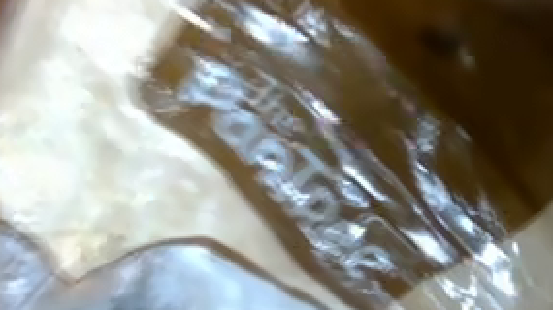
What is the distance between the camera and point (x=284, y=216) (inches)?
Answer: 5.0 in
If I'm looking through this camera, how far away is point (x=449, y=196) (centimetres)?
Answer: 11.5 cm
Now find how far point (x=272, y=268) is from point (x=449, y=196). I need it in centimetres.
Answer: 4.3 cm
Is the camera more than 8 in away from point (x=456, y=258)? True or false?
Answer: false
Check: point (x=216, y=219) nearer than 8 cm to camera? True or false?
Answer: false
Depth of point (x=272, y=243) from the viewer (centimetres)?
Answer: 13.3 cm
